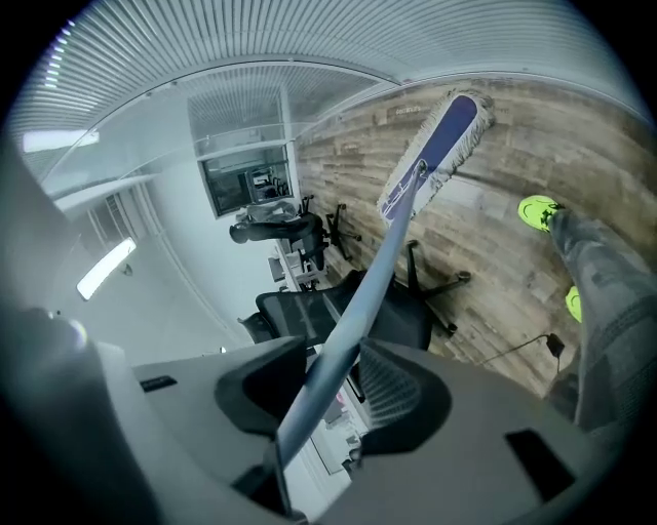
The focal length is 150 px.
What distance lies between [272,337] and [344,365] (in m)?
1.033

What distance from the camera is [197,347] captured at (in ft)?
8.973

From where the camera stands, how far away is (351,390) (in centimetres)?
108.2

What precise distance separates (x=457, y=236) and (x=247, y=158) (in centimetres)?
378.1

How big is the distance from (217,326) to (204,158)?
414.1cm

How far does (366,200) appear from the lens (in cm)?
134.5

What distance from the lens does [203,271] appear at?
9.817 feet

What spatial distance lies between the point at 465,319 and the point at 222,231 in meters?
3.948

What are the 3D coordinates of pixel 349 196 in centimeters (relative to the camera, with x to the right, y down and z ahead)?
(18.2, -73.4, 157.4)

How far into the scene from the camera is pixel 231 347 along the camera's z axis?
396.7 centimetres

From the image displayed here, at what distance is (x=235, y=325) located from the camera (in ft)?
13.410

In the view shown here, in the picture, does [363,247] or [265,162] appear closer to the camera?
[363,247]

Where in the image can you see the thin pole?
(359,298)

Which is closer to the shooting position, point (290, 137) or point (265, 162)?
point (290, 137)

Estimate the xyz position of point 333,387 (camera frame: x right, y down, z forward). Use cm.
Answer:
(0.0, 7.9, 8.5)

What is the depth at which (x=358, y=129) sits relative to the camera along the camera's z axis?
1.071 meters

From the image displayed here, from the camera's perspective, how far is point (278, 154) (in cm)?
292.7

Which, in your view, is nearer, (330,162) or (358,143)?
(358,143)
